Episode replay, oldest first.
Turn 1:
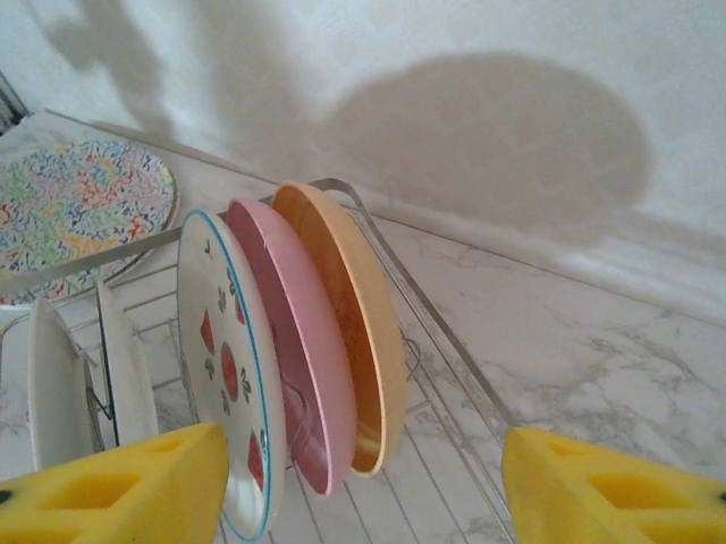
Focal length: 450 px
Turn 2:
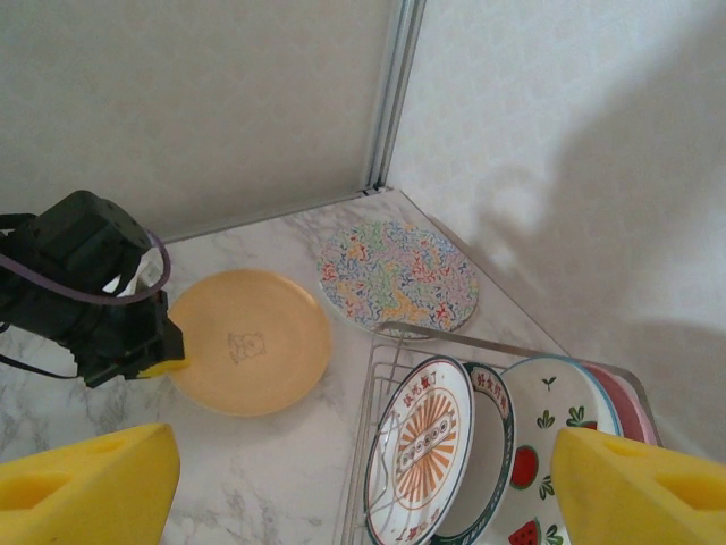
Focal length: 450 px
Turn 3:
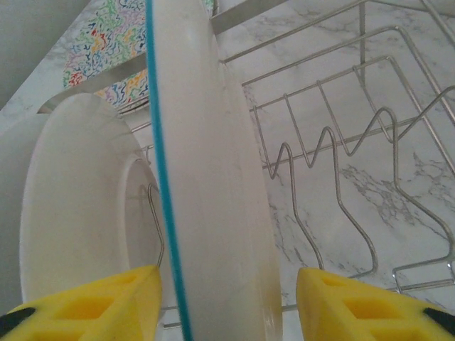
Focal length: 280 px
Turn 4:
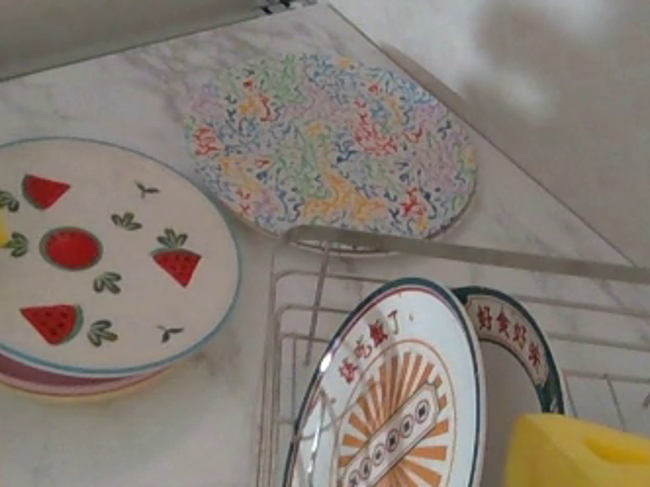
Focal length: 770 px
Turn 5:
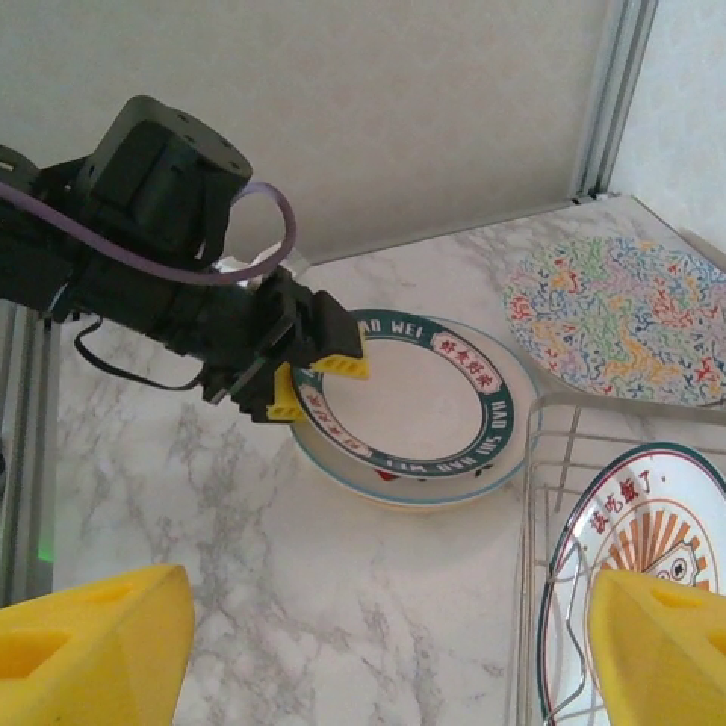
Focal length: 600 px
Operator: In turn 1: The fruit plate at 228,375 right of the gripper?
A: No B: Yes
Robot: A
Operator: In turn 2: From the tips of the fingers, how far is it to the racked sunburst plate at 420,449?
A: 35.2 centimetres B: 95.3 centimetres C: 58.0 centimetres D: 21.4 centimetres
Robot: A
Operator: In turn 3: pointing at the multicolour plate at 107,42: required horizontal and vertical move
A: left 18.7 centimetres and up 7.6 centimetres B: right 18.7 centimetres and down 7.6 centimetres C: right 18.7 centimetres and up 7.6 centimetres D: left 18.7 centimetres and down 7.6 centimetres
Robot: A
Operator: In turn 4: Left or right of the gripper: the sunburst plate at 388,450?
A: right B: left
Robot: A
